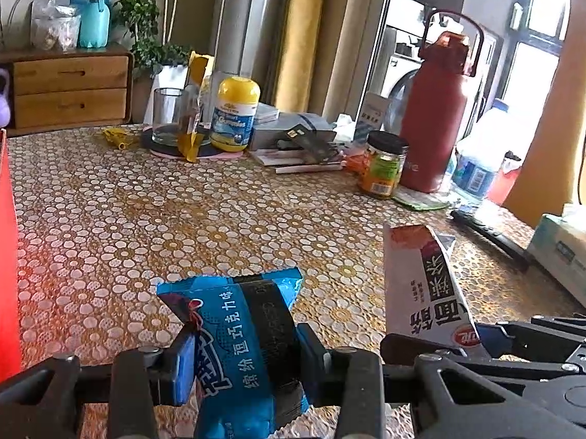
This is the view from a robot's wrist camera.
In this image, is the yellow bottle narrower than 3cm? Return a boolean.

False

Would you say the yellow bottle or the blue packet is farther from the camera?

The yellow bottle.

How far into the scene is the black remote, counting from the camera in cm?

49.7cm.

